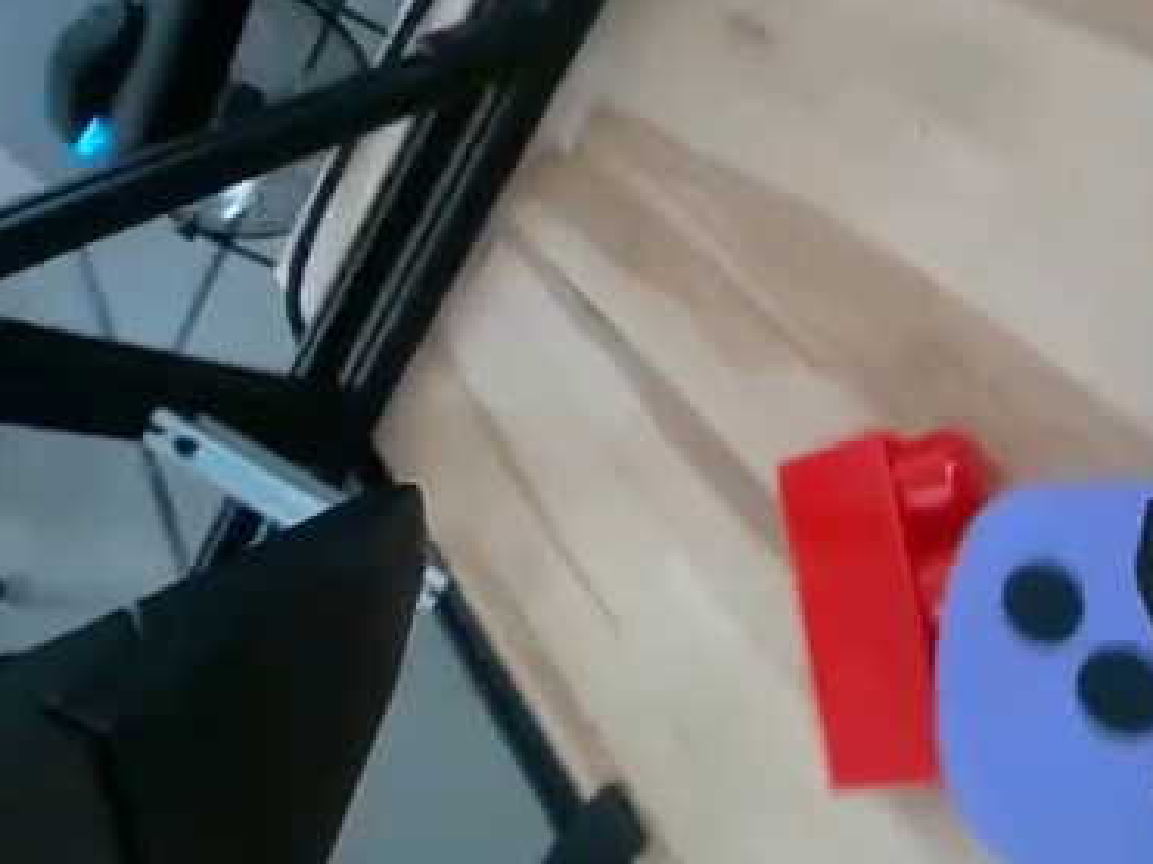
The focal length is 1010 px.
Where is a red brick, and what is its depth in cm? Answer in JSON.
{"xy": [877, 598], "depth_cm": 28.0}
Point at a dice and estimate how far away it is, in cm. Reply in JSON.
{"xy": [1111, 697], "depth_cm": 19.0}
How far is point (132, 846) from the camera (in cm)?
6.1
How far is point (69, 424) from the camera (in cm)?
43.7
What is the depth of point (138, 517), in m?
2.867
